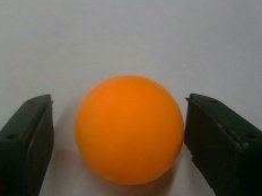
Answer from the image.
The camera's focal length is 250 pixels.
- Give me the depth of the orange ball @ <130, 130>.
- Somewhere near 78 millimetres.
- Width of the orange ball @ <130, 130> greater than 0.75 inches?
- Yep.
